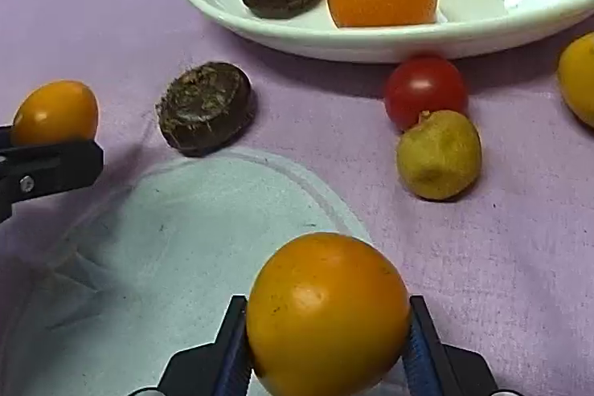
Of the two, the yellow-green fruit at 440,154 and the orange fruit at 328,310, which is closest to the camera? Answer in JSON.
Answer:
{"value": "orange fruit"}
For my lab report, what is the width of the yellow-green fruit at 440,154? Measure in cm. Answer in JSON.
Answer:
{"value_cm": 3}
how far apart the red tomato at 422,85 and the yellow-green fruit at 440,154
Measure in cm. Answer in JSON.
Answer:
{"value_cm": 3}
